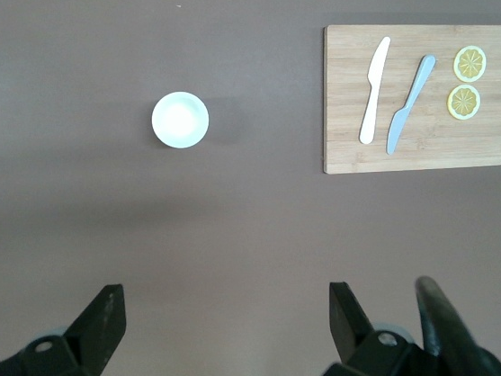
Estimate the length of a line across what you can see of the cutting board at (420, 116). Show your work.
Physical size ≈ 23.6 cm
Edges: (420, 25), (420, 168)
Size in the image = 168 - 25 = 143 px
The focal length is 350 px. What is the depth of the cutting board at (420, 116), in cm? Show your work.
Depth = focal length · physical size / size in the image = 350 · 23.6 / 143 = 57.8 cm
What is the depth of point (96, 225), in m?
0.56
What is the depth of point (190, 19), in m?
0.53
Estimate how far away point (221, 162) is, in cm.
56.9
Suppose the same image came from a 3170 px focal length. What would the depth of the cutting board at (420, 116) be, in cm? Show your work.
Depth = focal length · physical size / size in the image = 3170 · 23.6 / 143 = 523.2 cm
